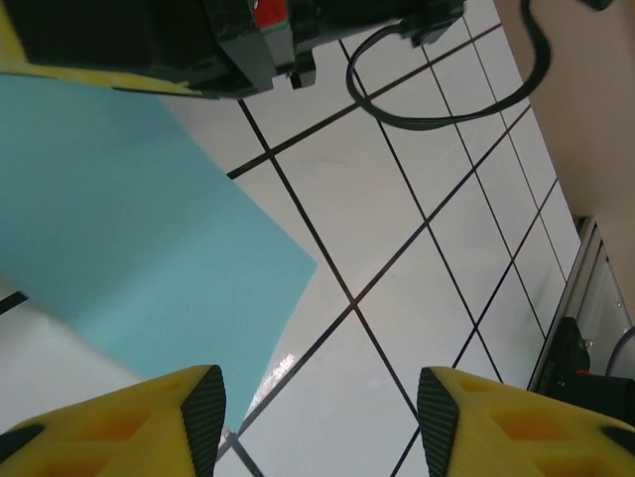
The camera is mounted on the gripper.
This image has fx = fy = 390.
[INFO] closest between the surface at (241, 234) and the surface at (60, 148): The surface at (60, 148)
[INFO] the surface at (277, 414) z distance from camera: 0.19 m
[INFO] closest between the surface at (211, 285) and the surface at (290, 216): The surface at (211, 285)
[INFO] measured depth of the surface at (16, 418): 0.13 m
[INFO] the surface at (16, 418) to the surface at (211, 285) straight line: 0.08 m
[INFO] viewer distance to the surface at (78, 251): 0.15 m
